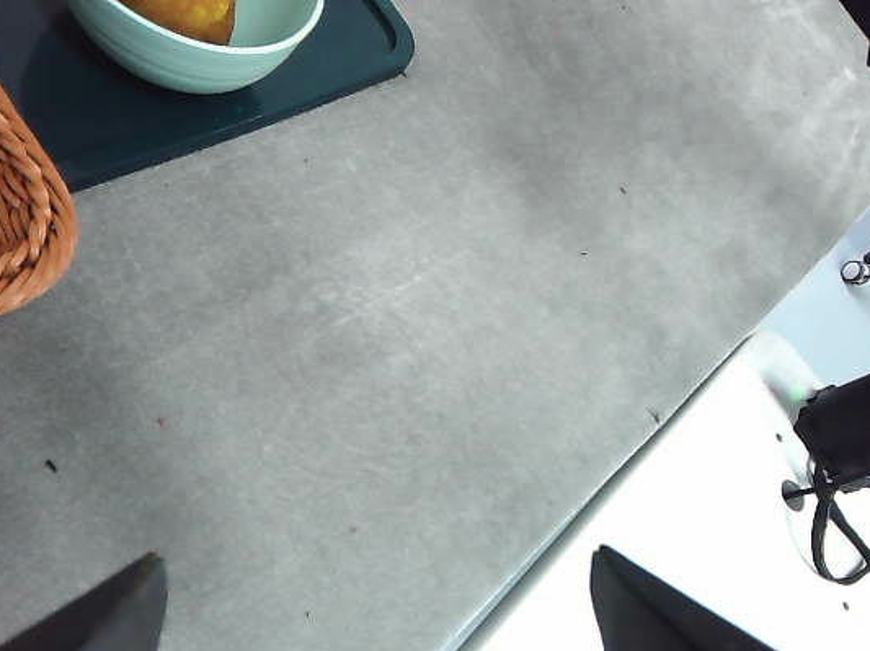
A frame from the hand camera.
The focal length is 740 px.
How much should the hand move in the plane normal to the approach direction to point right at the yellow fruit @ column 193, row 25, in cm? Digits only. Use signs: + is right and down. [-8.2, -10.7]
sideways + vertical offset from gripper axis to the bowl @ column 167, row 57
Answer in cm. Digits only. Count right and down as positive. [-9.0, -9.3]
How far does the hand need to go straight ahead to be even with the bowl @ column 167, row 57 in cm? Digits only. 23.3
